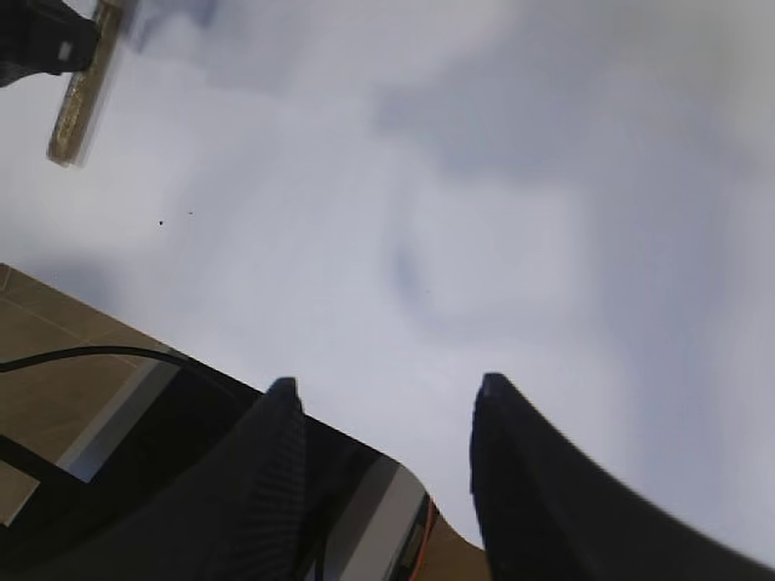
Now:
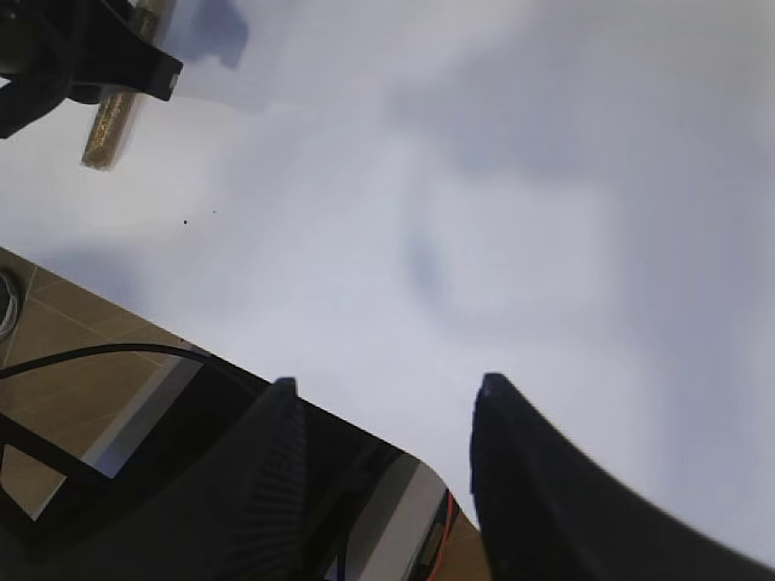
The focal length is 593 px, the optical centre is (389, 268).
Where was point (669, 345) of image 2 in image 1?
[644, 348]
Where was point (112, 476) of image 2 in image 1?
[87, 480]
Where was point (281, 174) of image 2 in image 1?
[258, 176]
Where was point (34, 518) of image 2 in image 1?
[7, 525]
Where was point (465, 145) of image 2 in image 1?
[444, 148]
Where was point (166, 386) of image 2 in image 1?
[143, 389]
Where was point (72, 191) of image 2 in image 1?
[43, 192]
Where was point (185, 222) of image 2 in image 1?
[161, 223]
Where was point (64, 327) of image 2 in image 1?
[39, 329]
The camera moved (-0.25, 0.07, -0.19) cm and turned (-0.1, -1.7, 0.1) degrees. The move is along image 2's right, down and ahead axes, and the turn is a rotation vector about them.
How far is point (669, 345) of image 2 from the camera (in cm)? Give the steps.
Match in image 1: (644, 348)
Lens distortion: small
With the camera's turn undone = (644, 348) rotated by (0.1, 1.7, -0.1) degrees = (665, 348)
Parallax in x = 665 - 669 = -4 px, too small to triangulate
Depth ≈ 31.7 cm
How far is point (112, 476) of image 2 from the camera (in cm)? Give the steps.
Match in image 1: (87, 480)
Lens distortion: small
With the camera's turn undone = (87, 480) rotated by (0.1, 1.7, -0.1) degrees = (109, 476)
Parallax in x = 109 - 112 = -3 px, too small to triangulate
Depth ≈ 60.0 cm
